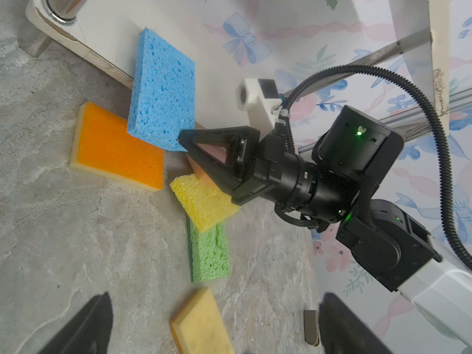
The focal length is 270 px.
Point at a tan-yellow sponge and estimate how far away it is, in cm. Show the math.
Pixel: (209, 206)
Opposite edges: (190, 174), (220, 221)
Span in the image = √((220 - 190)² + (221 - 174)²) = 56 px
Physical span ≈ 7.6 cm
Depth = focal length · physical span / span in the image = 270 · 7.6 / 56 = 36.6 cm
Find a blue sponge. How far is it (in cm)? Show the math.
Pixel: (162, 94)
Opposite edges: (157, 146), (171, 45)
Span in the image = √((171 - 157)² + (146 - 45)²) = 102 px
Physical span ≈ 11.7 cm
Depth = focal length · physical span / span in the image = 270 · 11.7 / 102 = 31.0 cm
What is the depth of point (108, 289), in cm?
28.3
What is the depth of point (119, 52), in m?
0.30
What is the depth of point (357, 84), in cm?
76.3
